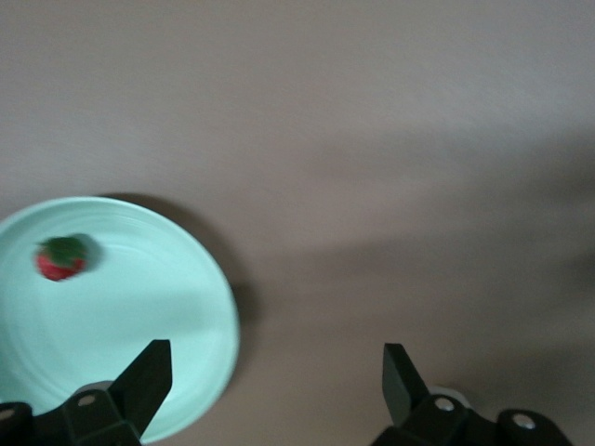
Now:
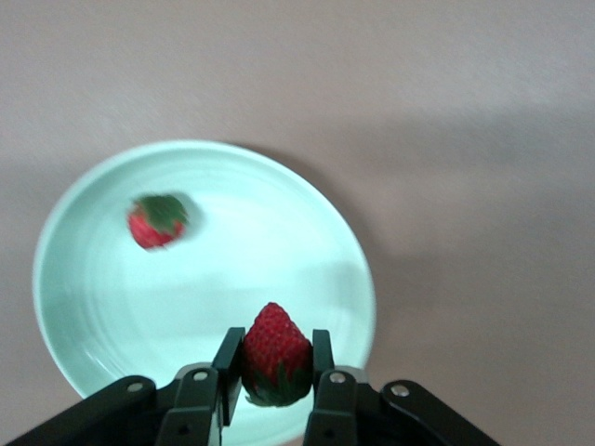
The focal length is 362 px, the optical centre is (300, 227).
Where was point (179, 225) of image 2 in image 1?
[79, 261]
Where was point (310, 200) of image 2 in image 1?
[178, 238]
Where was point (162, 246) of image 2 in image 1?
[65, 278]
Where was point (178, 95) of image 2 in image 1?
[76, 159]
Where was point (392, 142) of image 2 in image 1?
[244, 190]
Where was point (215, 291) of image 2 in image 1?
[115, 310]
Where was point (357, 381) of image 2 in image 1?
on the gripper
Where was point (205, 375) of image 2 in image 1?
on the gripper
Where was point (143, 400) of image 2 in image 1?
on the gripper
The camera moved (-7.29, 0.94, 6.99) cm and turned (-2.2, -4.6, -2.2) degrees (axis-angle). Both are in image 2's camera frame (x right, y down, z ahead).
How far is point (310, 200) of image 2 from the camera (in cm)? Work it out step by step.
Match in image 1: (178, 238)
Lens distortion: small
Corrected for the turn = (178, 238) rotated by (2.2, 4.6, 2.2) degrees = (210, 220)
Disparity in x = 210 - 310 = -100 px
Pixels from centre = 210 - 300 = -90 px
Depth = (focal length * move right - pixels from centre * move ahead) / disparity = (362 * (-7.29) - (-90) * 6.99) / (-100) = (-2638.98 - (-629.1)) / (-100) = -2009.88 / (-100) = 20.1 cm
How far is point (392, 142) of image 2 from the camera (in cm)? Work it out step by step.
Match in image 1: (244, 190)
Lens distortion: small
Corrected for the turn = (244, 190) rotated by (2.2, 4.6, 2.2) degrees = (275, 175)
Disparity in x = 275 - 392 = -117 px
Pixels from centre = 275 - 300 = -25 px
Depth = (focal length * move right - pixels from centre * move ahead) / disparity = (362 * (-7.29) - (-25) * 6.99) / (-117) = (-2638.98 - (-174.75)) / (-117) = -2464.23 / (-117) = 21.1 cm
